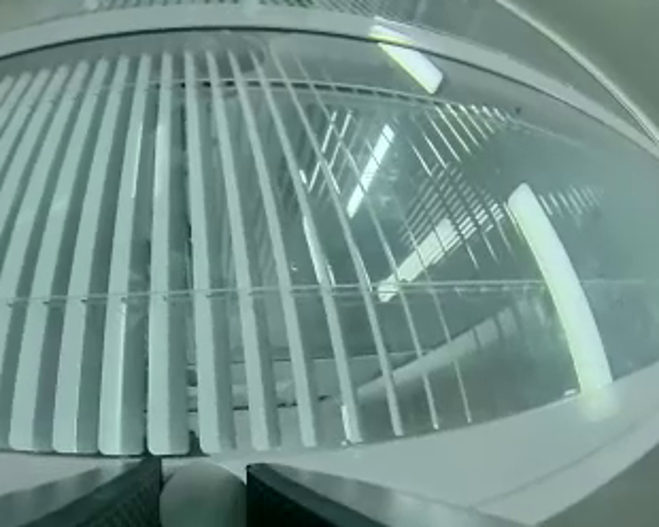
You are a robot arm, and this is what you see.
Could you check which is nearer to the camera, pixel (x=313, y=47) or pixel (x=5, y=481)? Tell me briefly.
Of pixel (x=5, y=481) and pixel (x=313, y=47), the one nearer the lens is pixel (x=5, y=481).
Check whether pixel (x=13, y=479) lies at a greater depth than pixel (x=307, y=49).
no
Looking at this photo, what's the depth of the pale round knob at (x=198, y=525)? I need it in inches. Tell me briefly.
The estimated depth of the pale round knob at (x=198, y=525) from the camera is 3.4 in.
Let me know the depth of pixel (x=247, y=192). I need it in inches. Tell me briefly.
From where the picture was taken, pixel (x=247, y=192) is about 7.8 in away.
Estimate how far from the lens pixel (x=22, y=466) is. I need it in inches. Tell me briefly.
Pixel (x=22, y=466) sits 2.4 in from the camera.
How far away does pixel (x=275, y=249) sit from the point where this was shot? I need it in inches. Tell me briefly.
From the viewpoint of this photo, pixel (x=275, y=249) is 7.0 in away.
